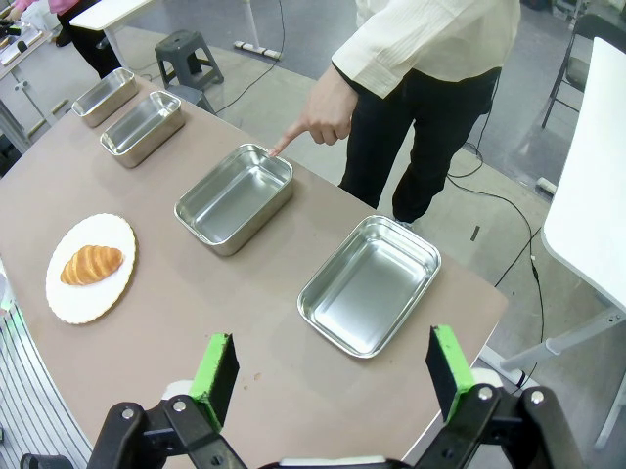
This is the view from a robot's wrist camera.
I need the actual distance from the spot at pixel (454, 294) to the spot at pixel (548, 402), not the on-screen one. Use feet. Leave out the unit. 1.4
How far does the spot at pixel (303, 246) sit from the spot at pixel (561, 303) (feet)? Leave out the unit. 4.5
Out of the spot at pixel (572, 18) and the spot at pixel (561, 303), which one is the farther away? spot at pixel (572, 18)
